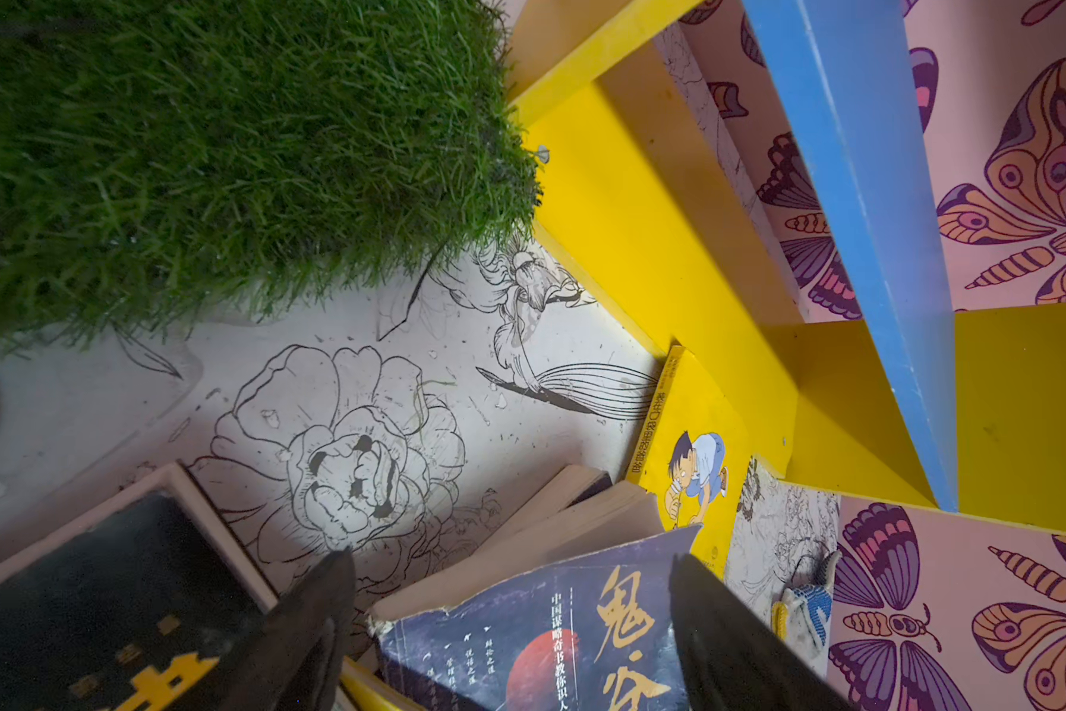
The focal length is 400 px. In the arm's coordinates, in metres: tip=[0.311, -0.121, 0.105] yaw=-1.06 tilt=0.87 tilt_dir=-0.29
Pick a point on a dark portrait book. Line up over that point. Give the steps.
Dark portrait book: pixel (548, 650)
Spot straight below the gripper: (356, 496)
Error right in the picture ≈ 0.070 m
Error up in the picture ≈ -0.066 m
Picture right, in the arm's axes = (cos(yaw), sin(yaw)) = (cos(-1.06), sin(-1.06)) = (0.489, -0.872)
Picture up, in the arm's axes = (-sin(yaw), cos(yaw)) = (0.872, 0.489)
Move = error right × picture right + error up × picture up = 0.070 × (0.489, -0.872) + (-0.066) × (0.872, 0.489) = (-0.023, -0.093) m
New position = tip + move = (0.311, -0.121) + (-0.023, -0.093) = (0.288, -0.214) m
Distance to move = √((-0.023)² + (-0.093)²) = 0.096 m
Lined up before the move (within 0.02 m)? 0.096 ≥ 0.02, so no
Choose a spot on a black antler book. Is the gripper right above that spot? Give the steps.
Black antler book: pixel (106, 619)
Spot straight below the gripper: (356, 496)
Error right in the picture ≈ -0.071 m
Error up in the picture ≈ -0.006 m
Picture right, in the arm's axes = (cos(yaw), sin(yaw)) = (cos(-1.06), sin(-1.06)) = (0.489, -0.872)
Picture up, in the arm's axes = (-sin(yaw), cos(yaw)) = (0.872, 0.489)
Move = error right × picture right + error up × picture up = -0.071 × (0.489, -0.872) + (-0.006) × (0.872, 0.489) = (-0.040, 0.059) m
New position = tip + move = (0.311, -0.121) + (-0.040, 0.059) = (0.271, -0.062) m
Distance to move = √((-0.040)² + 0.059²) = 0.071 m
Lined up (within 0.02 m)? 0.071 ≥ 0.02, so no
